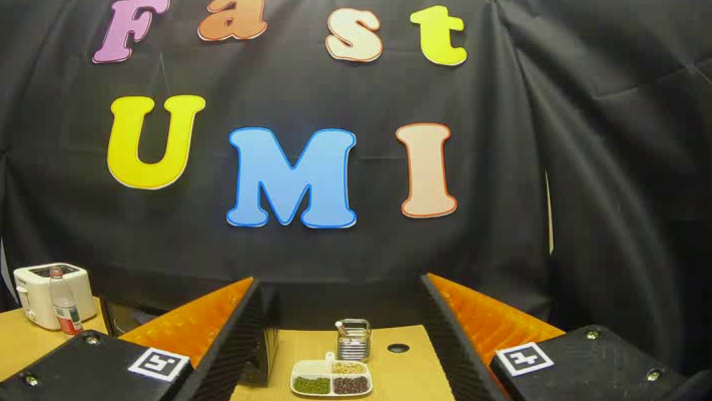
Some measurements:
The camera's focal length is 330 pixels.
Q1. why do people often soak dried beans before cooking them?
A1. so they cook faster

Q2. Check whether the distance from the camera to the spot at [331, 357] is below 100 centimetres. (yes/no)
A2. yes

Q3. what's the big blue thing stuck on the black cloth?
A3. it's a cutout of the letter m.

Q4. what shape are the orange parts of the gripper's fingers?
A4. they look like wedges that taper to a point.

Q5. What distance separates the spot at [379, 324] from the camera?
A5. 86.3 centimetres

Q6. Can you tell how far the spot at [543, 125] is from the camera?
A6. 91.1 centimetres

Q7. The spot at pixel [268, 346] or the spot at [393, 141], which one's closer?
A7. the spot at pixel [268, 346]

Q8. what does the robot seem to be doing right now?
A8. it isn't clear, since the gripper is open and empty, facing a table with a divided dish on it.

